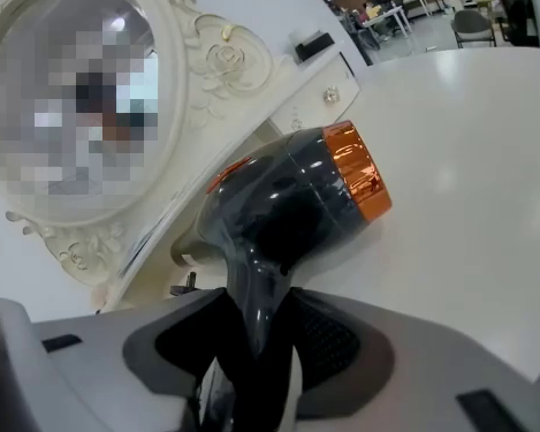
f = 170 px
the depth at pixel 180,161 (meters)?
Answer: 0.277 m
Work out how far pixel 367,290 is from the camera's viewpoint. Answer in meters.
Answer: 0.101 m
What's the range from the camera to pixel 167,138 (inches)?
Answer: 9.8 in
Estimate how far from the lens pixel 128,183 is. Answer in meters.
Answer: 0.250 m
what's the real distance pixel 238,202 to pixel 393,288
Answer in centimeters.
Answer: 10.8 cm
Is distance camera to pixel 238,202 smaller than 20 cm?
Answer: yes
